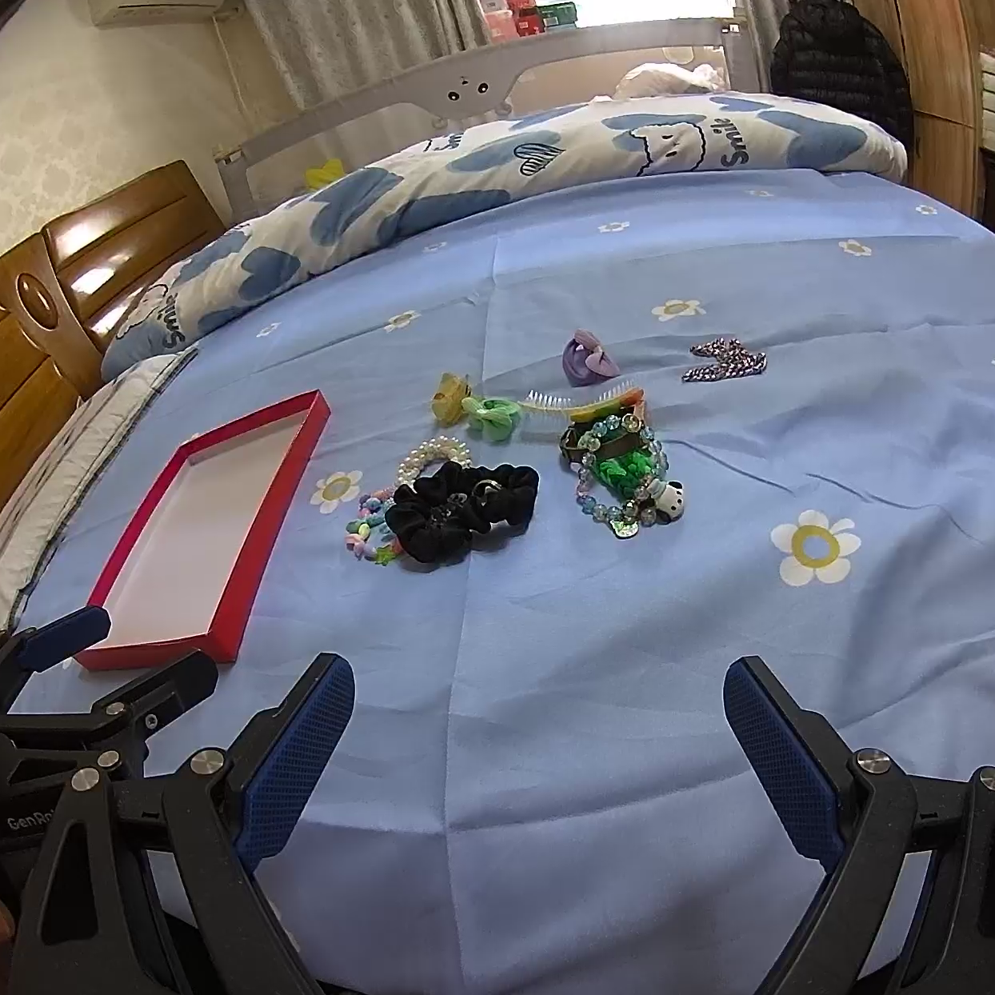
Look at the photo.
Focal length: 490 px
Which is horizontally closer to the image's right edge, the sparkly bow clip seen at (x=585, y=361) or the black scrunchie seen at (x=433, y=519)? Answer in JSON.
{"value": "the sparkly bow clip"}
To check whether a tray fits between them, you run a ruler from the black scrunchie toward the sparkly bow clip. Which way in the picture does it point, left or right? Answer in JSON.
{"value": "right"}
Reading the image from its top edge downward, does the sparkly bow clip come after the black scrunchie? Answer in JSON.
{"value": "no"}
